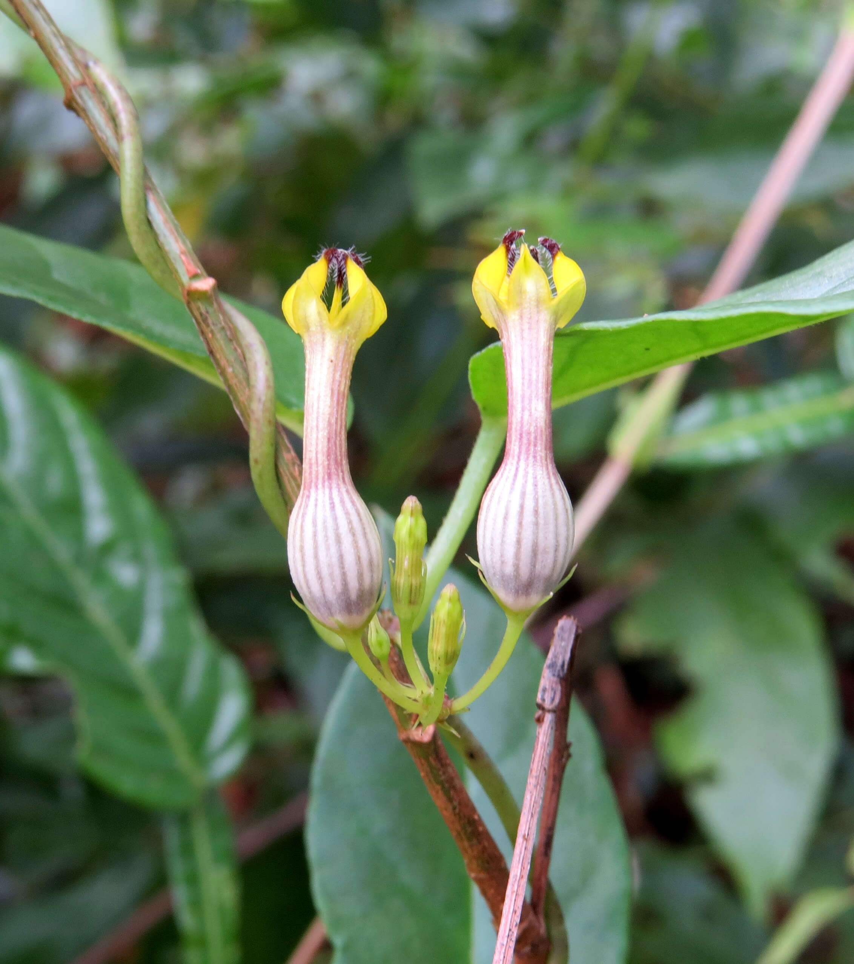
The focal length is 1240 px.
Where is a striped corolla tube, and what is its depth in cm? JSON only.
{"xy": [328, 479], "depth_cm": 9.9}
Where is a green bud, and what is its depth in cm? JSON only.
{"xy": [409, 561], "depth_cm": 10.0}
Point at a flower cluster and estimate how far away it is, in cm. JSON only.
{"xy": [506, 500], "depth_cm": 9.7}
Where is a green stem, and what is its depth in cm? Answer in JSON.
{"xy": [166, 278], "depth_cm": 11.0}
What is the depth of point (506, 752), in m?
0.149
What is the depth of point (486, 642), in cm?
15.8
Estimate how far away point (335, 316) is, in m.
0.106
